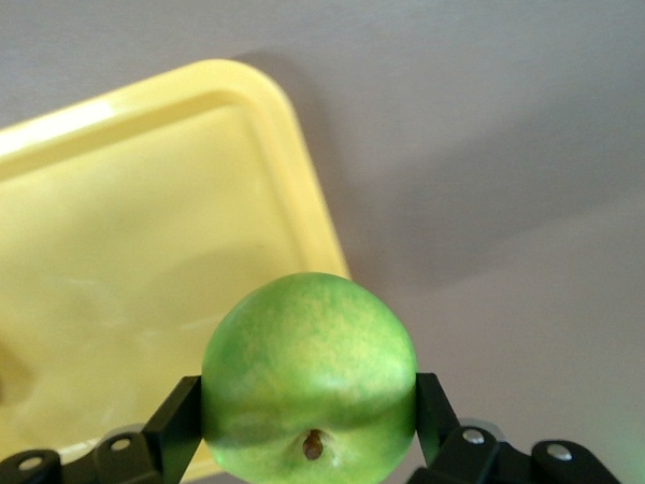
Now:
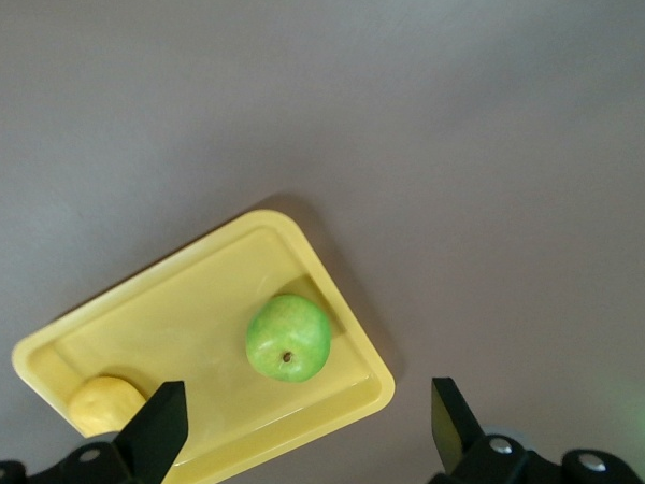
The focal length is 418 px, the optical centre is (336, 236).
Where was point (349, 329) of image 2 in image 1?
hidden
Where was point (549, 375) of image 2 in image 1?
[588, 415]
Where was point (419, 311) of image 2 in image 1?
[443, 298]
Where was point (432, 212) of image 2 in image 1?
[504, 143]
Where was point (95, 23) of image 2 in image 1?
out of view
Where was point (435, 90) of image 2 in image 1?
out of view
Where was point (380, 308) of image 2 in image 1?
[386, 283]
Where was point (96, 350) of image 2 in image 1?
out of view
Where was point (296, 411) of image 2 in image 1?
hidden
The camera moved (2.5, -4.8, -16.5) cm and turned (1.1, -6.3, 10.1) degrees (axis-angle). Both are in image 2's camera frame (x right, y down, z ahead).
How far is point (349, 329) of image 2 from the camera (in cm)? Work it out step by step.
Match in image 1: hidden, so can't triangulate
Depth ≈ 41.9 cm
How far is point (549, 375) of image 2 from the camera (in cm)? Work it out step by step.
Match in image 1: (588, 415)
Lens distortion: small
Corrected for the turn = (588, 415) rotated by (-1.1, 6.3, -10.1) degrees = (689, 384)
Disparity in x = 689 − 549 = 140 px
Pixels from centre = 689 − 336 = 353 px
Depth = (focal length × move right − pixels from centre × move ahead) ÷ disparity = (418 × 2.5 − 353 × (-16.5)) ÷ 140 = (1045 − (-5824.5)) ÷ 140 = 6869.5 ÷ 140 = 49.1 cm
